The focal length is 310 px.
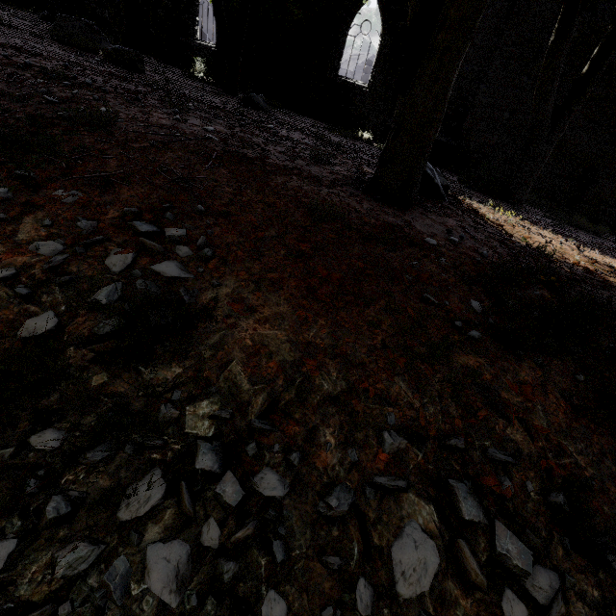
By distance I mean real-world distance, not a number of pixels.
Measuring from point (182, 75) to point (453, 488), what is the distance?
1401cm

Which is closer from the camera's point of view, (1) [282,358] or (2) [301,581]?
(2) [301,581]

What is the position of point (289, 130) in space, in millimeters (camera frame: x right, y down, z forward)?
(-404, -3824, 6633)

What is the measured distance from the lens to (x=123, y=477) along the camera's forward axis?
3.89 feet

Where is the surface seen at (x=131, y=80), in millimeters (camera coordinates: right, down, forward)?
(-3143, -4050, 5480)

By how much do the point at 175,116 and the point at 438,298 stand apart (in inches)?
153

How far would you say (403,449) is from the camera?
4.80 ft

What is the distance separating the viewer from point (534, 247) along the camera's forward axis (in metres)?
3.72

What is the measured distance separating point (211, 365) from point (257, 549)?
2.61ft

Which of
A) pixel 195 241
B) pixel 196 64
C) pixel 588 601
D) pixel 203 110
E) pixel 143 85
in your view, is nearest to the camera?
pixel 588 601

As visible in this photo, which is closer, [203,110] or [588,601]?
[588,601]

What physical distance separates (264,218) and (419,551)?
7.39 ft

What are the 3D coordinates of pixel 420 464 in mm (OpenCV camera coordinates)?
(525, 732, 1442)

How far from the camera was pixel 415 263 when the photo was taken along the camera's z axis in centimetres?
254

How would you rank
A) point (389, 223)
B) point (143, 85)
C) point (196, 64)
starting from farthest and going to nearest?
point (196, 64)
point (143, 85)
point (389, 223)

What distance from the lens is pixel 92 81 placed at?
4.18 m

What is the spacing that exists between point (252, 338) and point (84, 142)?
8.61 feet

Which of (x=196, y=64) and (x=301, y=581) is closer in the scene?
(x=301, y=581)

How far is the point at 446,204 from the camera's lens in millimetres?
4660

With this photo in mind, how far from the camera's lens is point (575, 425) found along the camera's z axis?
1765 mm

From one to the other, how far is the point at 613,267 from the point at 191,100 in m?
7.23

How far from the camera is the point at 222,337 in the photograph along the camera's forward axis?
168 cm

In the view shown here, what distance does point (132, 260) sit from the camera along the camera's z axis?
1904 mm
